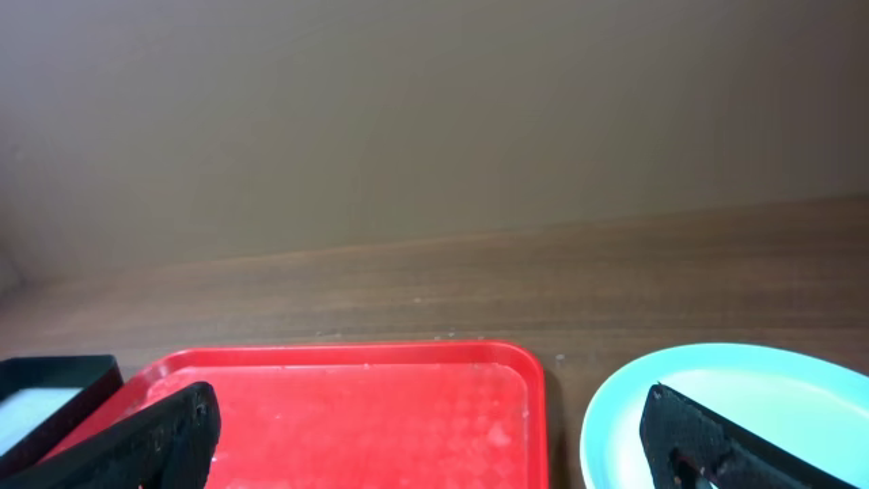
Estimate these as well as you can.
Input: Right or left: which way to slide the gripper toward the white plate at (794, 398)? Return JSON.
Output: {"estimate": "right"}
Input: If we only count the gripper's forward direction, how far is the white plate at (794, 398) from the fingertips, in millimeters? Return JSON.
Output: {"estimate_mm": 143}
